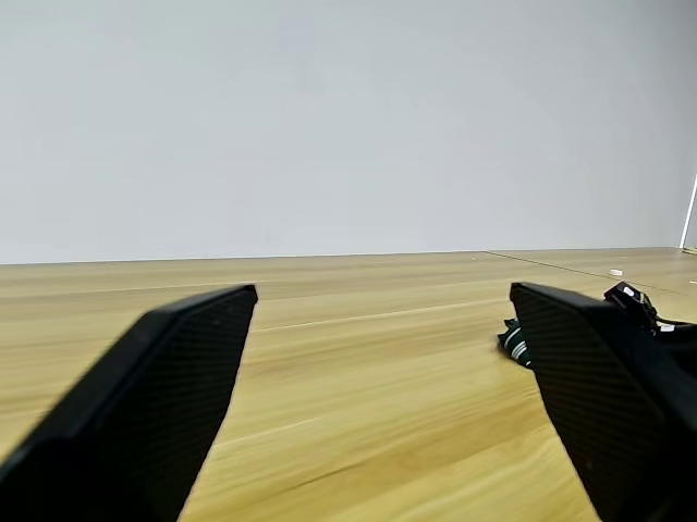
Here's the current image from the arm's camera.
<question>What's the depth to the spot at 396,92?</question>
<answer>70.5 cm or so.</answer>
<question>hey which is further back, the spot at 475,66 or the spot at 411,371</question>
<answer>The spot at 475,66 is the farther one.</answer>
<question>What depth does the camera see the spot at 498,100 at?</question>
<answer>Looks like 80.7 cm.</answer>
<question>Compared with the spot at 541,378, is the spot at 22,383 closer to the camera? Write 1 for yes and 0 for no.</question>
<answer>0</answer>
